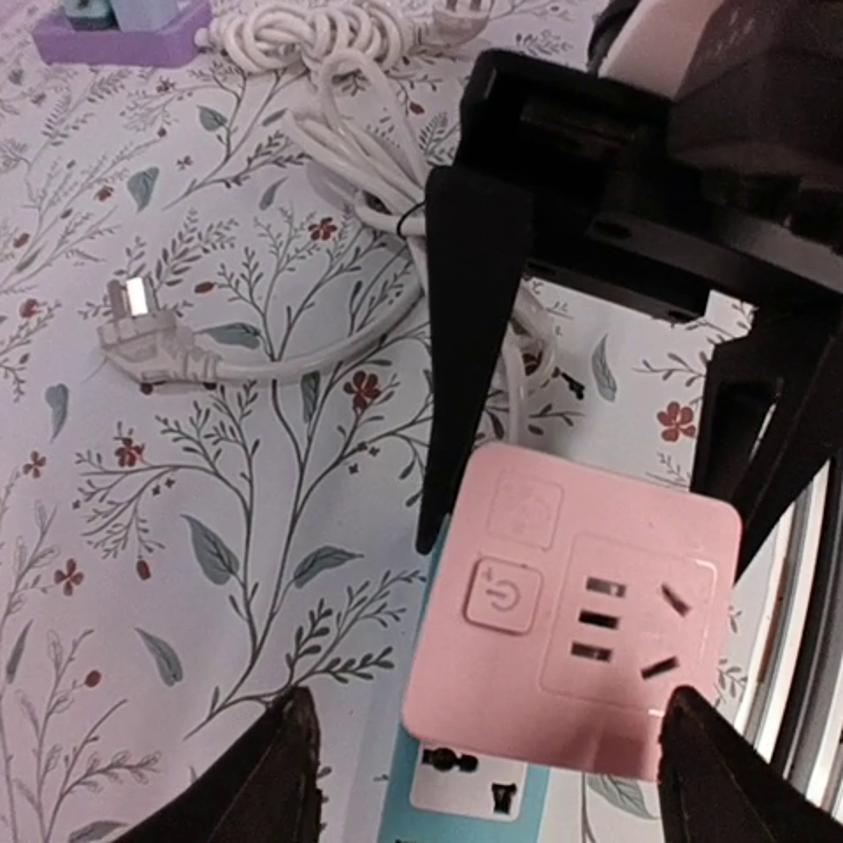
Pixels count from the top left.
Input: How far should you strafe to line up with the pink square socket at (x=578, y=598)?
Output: right: 1.6 centimetres
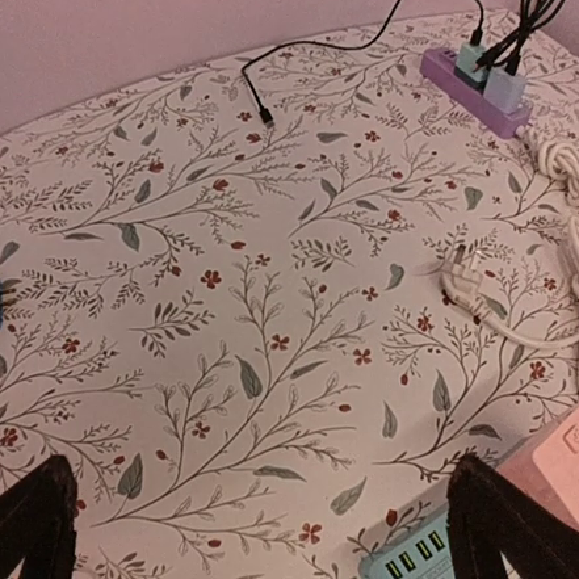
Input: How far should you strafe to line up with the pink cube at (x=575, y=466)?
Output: right: 16.8 centimetres
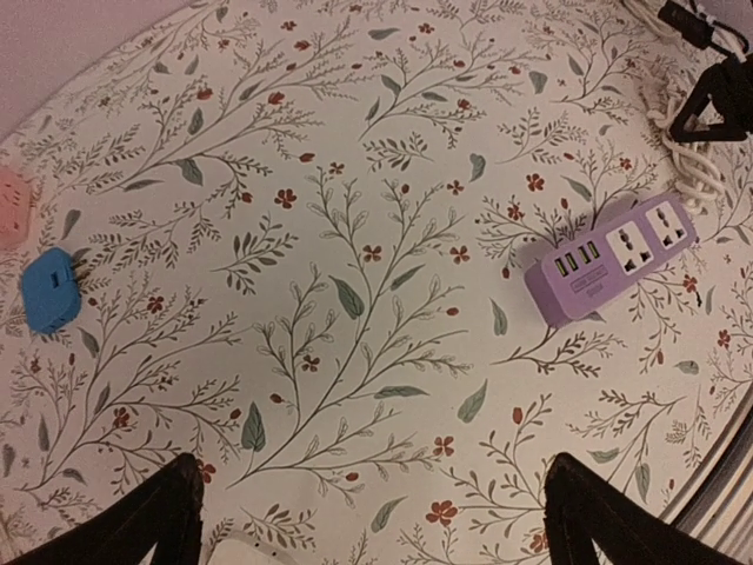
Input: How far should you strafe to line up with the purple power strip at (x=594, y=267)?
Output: right: 15.2 centimetres
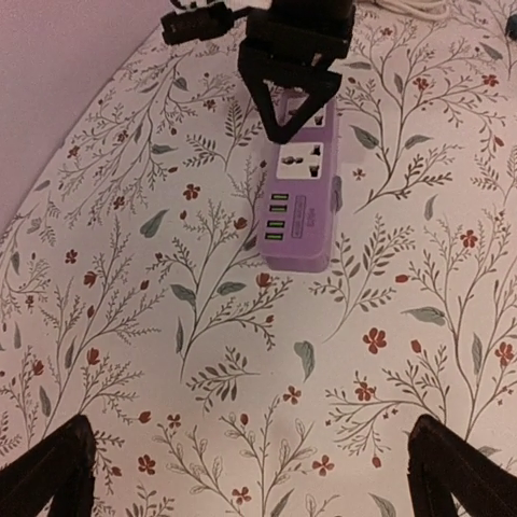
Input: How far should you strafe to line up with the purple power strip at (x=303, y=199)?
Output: right: 3.7 centimetres
